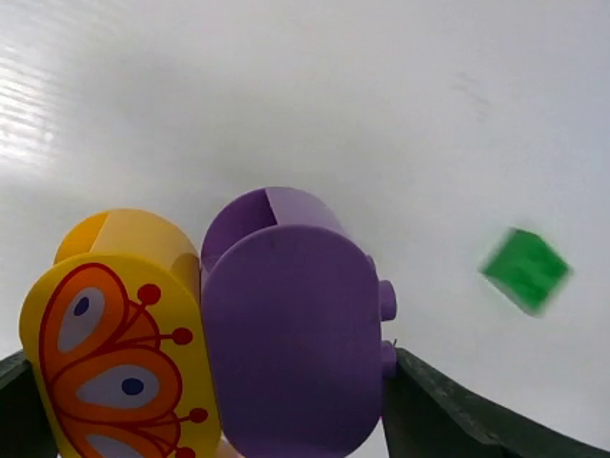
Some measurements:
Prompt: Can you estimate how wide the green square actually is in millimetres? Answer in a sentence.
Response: That'd be about 38 mm.

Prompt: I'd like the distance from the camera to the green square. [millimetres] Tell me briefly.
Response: Approximately 304 mm.

